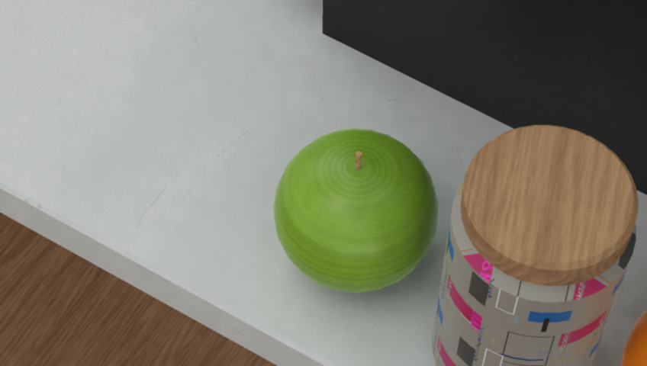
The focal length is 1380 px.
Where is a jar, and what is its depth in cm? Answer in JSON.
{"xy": [535, 251], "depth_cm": 48.9}
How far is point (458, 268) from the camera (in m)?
0.522
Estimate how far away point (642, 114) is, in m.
0.616
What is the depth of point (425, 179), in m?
0.594
